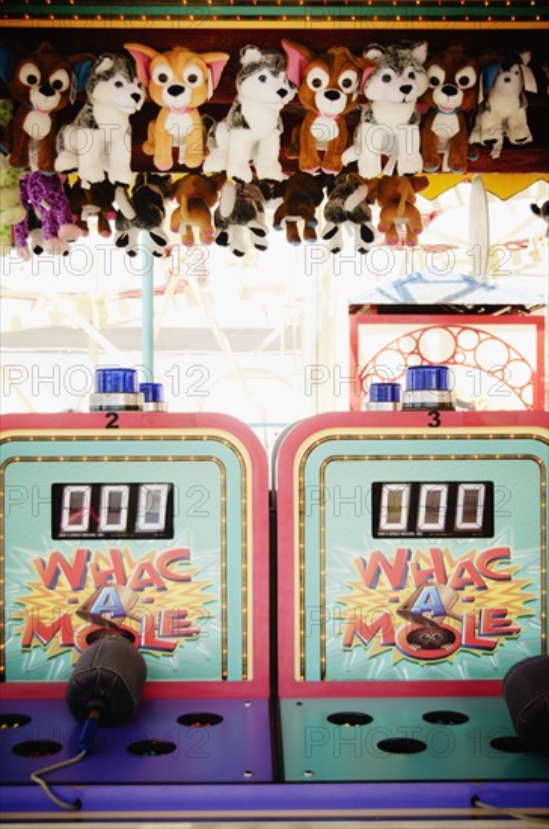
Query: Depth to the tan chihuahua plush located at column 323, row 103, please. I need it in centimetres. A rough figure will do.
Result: 303 cm
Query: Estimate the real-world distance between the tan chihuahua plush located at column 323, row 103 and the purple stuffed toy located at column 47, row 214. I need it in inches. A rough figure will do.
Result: 32 in
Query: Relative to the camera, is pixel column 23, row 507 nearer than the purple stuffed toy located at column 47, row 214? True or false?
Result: true
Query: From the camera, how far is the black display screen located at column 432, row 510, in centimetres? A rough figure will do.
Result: 273 cm
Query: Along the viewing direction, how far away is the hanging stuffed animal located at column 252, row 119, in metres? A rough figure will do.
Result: 3.06 m
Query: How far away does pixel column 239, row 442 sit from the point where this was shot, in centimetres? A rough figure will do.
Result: 270 cm
